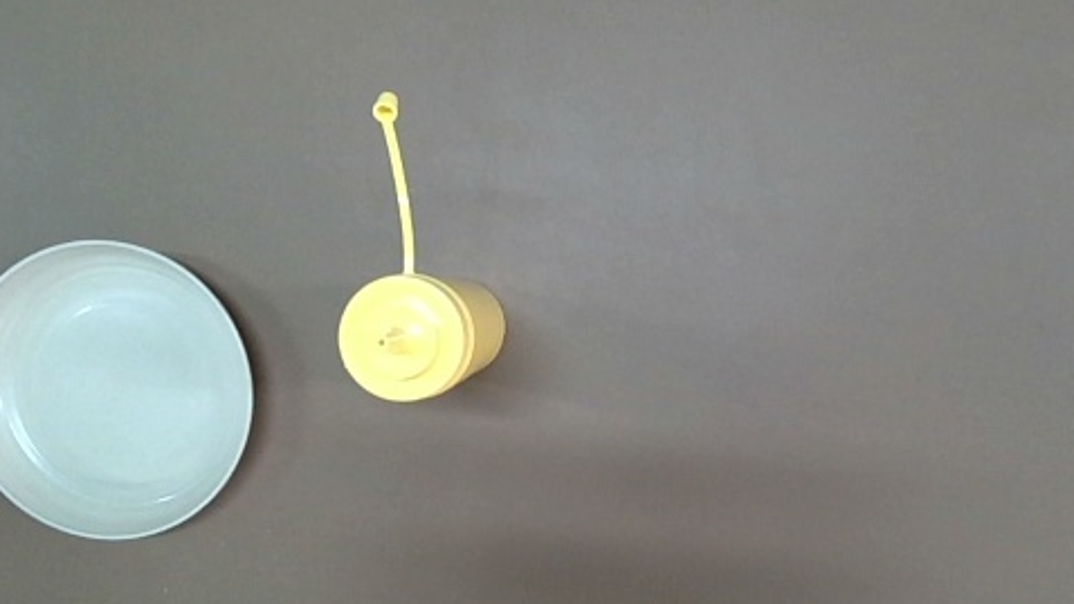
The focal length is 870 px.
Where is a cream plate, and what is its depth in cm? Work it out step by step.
Position in the image: (102, 371)
Edges: (104, 241), (104, 537)
Span in pixels = 537 - 241 = 296 px
Real span ≈ 19.8 cm
Depth = focal length · real span / span in pixels = 870 · 19.8 / 296 = 58.2 cm
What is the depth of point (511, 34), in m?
0.564
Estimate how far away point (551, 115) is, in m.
0.568
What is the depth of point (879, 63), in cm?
56.0
